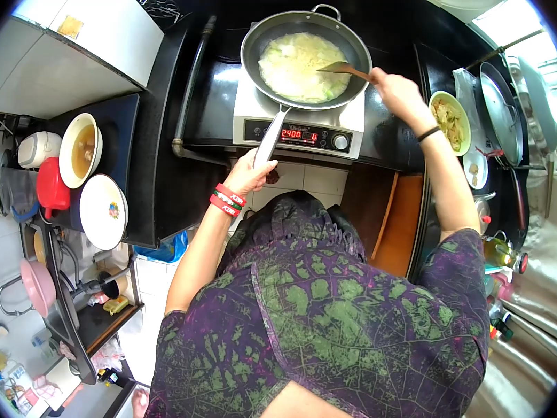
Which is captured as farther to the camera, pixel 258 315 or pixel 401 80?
pixel 401 80

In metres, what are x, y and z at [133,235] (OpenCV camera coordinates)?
(-0.422, 0.076, 0.520)

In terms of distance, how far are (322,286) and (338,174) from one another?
3.875 ft

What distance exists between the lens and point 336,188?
52.35 inches

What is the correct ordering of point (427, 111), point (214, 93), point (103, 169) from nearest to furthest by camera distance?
point (427, 111)
point (103, 169)
point (214, 93)

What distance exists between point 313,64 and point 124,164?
582mm

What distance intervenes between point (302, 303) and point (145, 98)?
64.6cm

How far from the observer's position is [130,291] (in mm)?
1331

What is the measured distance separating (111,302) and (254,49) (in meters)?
1.874

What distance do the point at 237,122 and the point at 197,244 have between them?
0.345 metres

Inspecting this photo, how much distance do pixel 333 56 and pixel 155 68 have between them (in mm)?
528

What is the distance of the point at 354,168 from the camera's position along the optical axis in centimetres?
118.8

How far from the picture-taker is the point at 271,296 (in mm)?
202

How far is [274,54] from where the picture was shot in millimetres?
486

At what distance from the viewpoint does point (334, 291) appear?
0.193 metres

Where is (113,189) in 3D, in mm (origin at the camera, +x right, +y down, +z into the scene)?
(-462, -60, 469)

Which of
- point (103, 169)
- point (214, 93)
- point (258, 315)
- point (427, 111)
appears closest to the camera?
point (258, 315)

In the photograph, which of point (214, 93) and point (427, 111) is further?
point (214, 93)

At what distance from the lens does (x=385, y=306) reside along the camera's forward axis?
179mm

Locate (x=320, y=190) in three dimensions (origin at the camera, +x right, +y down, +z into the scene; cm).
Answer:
(26.9, -11.5, 134.0)

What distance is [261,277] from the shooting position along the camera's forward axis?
226 millimetres

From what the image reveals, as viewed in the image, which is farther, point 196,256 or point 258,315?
point 196,256

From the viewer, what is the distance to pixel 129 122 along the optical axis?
44.8cm
